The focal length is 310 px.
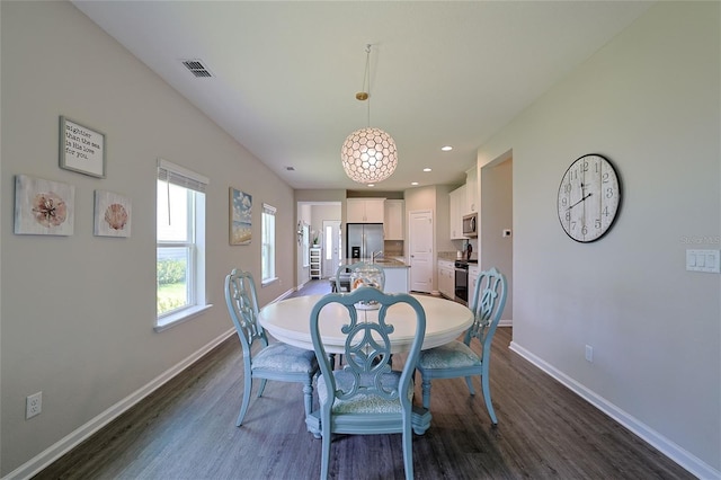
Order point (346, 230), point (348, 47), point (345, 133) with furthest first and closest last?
point (346, 230) > point (345, 133) > point (348, 47)

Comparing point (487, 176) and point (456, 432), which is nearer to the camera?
point (456, 432)

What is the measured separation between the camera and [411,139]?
156 inches

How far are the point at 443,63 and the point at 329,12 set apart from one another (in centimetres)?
94

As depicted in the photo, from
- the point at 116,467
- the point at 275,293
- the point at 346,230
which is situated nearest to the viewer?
the point at 116,467

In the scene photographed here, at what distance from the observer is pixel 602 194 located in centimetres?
214

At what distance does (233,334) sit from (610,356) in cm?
379

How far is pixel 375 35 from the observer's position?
1971 mm

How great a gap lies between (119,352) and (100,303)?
39 centimetres

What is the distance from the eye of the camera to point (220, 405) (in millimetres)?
2207

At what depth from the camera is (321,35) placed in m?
1.97

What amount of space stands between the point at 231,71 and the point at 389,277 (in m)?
3.37

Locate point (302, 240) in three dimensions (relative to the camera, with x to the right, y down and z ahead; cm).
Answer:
(-168, 2, 884)

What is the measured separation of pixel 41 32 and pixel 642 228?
3.50 m

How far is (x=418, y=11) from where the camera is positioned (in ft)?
5.82

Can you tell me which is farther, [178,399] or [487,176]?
[487,176]

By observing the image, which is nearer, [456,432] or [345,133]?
[456,432]

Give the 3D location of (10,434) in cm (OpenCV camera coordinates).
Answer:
(-164, 91, 144)

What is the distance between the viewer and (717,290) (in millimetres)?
1486

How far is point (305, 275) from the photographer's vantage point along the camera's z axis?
9102 mm

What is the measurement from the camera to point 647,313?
72.2 inches

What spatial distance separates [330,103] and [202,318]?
8.33 ft

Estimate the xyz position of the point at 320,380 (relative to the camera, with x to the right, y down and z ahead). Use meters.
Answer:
(-0.22, 0.78, 1.70)
